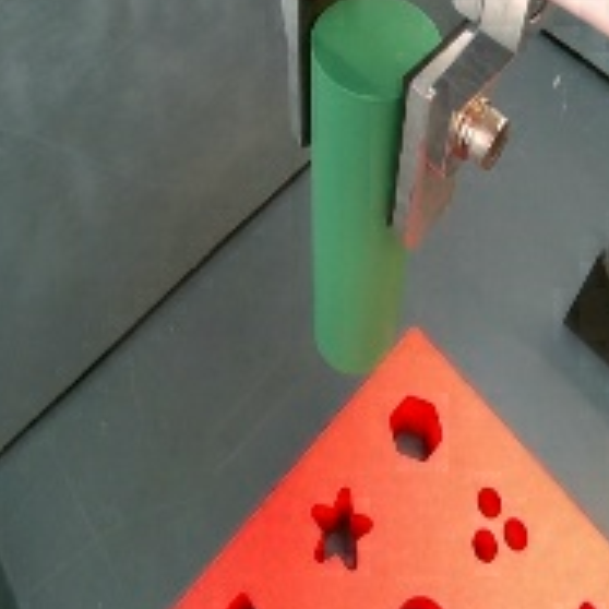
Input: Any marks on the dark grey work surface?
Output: Yes, it has faint light scratches and scuffs.
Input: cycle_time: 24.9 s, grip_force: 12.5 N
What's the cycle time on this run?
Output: The cycle time is 24.9 s.
Input: Where along the depth axis is point <132, 417>, counting from the camera?
Output: 410 mm
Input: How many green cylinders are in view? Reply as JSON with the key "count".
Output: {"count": 1}
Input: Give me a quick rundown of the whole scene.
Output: A gripper with metal jaws is holding a green cylinder upright above a dark grey surface. Below it is a red-orange board with shaped holes cut in it, and part of a dark object shows at the right edge.
